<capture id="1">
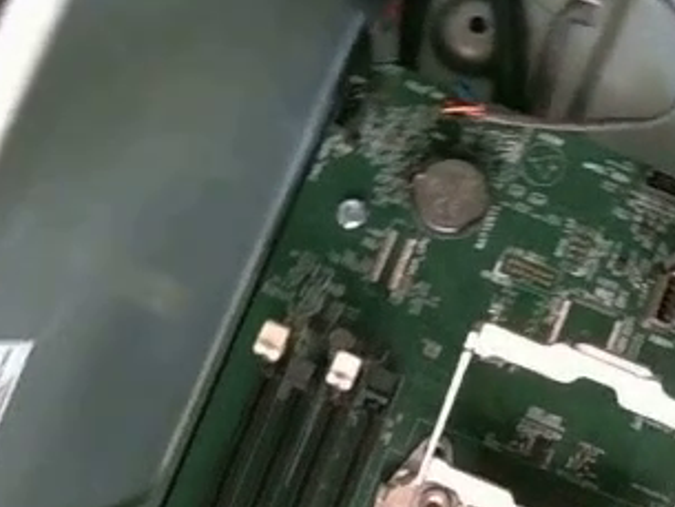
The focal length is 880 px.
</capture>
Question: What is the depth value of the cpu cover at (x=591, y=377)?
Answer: Approximately 23.1 cm.

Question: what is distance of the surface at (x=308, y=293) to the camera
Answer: Estimated at 24.8 cm.

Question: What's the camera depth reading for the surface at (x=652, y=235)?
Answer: Close to 23.4 cm.

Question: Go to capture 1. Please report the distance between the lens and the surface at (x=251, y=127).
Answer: The depth is 20.9 cm.

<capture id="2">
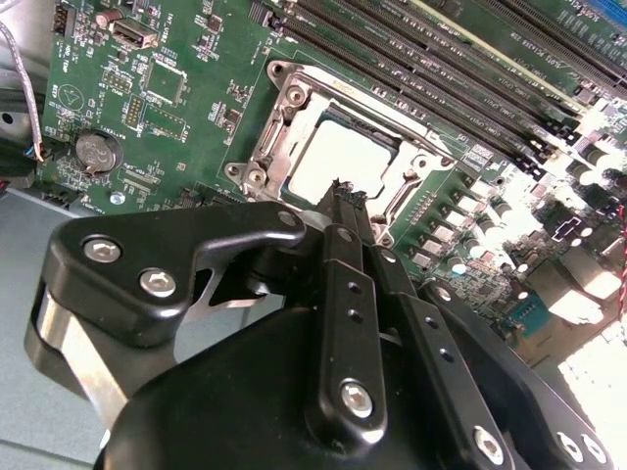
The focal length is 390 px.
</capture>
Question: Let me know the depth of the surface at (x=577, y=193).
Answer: 20.4 cm from the camera.

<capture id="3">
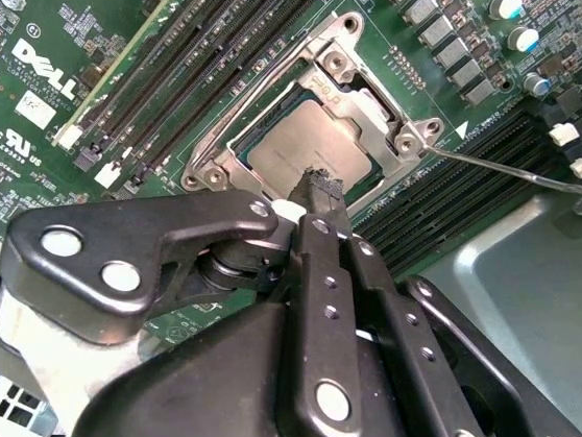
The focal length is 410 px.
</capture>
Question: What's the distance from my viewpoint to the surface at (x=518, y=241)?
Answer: That's 19.7 cm.

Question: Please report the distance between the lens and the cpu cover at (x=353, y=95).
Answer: Its depth is about 16.1 cm.

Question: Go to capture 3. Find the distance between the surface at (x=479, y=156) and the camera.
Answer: That's 18.6 cm.

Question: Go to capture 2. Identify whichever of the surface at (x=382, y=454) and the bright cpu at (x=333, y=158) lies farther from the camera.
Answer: I'd go with the bright cpu at (x=333, y=158).

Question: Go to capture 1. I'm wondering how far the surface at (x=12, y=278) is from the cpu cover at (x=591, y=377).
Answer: Around 15.2 cm.

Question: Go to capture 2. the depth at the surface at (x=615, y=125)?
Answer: Somewhere near 18.5 cm.

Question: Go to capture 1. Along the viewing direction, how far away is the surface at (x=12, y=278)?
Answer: Somewhere near 13.9 cm.

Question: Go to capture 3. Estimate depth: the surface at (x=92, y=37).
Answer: Somewhere near 15.6 cm.

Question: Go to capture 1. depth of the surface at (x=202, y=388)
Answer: The surface at (x=202, y=388) sits about 24.2 cm away.

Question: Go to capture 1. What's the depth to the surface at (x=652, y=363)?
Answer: 22.9 cm or so.

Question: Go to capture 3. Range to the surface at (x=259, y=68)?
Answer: 16.2 cm, roughly.

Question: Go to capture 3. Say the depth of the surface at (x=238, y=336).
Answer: Maybe 7.5 cm.

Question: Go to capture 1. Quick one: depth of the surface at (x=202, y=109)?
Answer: Close to 17.9 cm.

